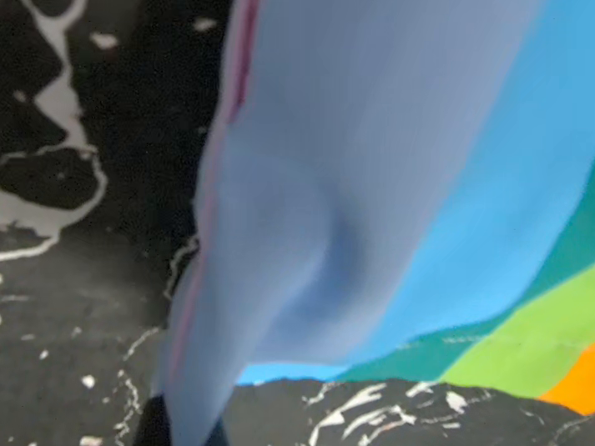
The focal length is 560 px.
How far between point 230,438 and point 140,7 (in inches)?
5.00

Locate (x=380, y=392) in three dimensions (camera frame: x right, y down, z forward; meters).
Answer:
(0.020, 0.041, 0.169)

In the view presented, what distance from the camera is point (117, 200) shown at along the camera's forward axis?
89 millimetres

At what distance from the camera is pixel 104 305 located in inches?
4.27

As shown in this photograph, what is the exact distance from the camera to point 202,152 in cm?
8.8

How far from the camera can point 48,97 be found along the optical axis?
7.2 cm

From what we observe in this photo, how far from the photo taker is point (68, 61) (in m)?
0.07

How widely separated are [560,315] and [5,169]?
0.13 metres

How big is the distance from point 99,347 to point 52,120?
0.06m

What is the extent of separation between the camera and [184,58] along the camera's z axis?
2.91 inches

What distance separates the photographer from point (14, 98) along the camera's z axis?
7.0cm

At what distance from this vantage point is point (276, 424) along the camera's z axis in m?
0.17

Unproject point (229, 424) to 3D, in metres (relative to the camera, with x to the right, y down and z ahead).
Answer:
(-0.020, 0.049, 0.159)

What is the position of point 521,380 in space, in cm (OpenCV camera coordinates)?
(5.9, 3.9, 18.3)

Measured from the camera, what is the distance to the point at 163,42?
2.80 inches

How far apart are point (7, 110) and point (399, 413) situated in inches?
5.66

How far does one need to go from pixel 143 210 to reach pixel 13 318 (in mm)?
35
